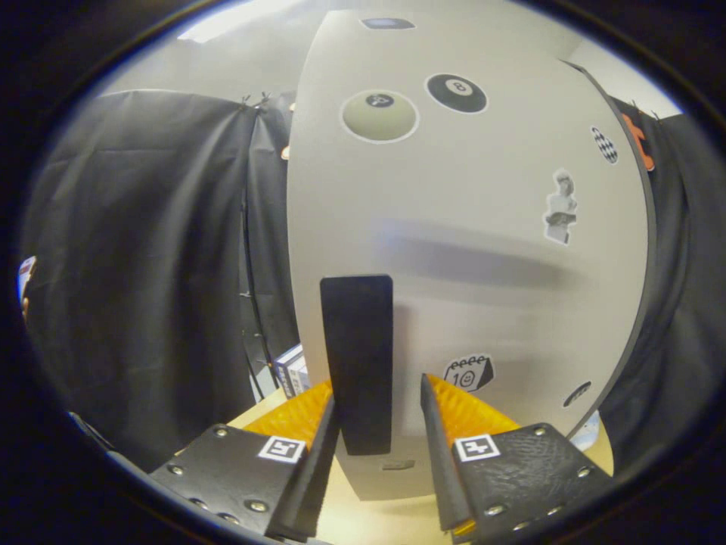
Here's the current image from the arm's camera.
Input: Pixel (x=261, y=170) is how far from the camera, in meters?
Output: approximately 0.772 meters
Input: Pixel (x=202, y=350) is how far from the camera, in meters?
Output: approximately 0.662 meters
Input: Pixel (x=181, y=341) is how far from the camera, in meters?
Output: approximately 0.595 meters
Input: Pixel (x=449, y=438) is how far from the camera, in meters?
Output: approximately 0.070 meters
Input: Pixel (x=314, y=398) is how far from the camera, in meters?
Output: approximately 0.111 meters
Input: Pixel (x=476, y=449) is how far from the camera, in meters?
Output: approximately 0.056 meters
